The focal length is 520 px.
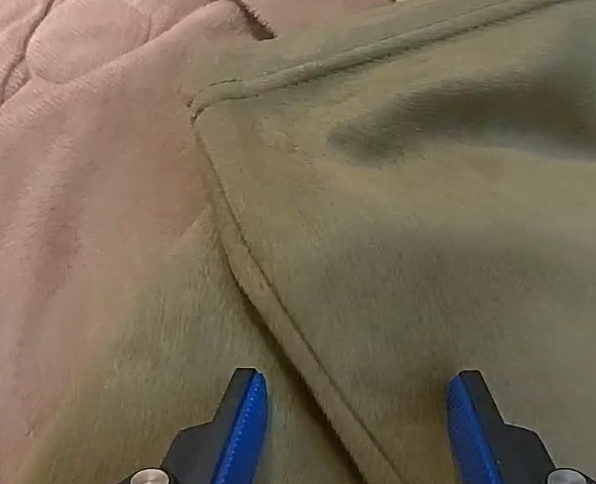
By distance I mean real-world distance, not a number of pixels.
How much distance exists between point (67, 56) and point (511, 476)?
0.802 feet

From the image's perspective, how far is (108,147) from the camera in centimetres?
20.9

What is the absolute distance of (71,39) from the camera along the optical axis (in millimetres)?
236

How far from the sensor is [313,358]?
0.432 ft

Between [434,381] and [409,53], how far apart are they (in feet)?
0.33

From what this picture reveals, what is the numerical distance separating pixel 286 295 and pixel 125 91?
134 mm

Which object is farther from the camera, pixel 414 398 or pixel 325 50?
pixel 325 50

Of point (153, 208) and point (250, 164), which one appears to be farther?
point (153, 208)

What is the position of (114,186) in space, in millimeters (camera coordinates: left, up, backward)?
(71, 21, -202)

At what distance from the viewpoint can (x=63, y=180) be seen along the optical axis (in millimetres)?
200

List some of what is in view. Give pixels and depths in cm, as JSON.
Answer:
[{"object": "tan garment", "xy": [448, 222], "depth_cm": 14.3}]

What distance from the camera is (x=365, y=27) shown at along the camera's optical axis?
164 mm

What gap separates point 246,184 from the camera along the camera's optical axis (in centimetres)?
14.7

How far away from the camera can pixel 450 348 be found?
0.13 meters

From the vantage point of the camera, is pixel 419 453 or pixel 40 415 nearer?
pixel 419 453

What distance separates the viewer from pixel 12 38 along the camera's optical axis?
235 mm

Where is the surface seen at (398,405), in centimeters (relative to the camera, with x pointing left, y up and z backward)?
(-2.4, -4.0, -12.7)
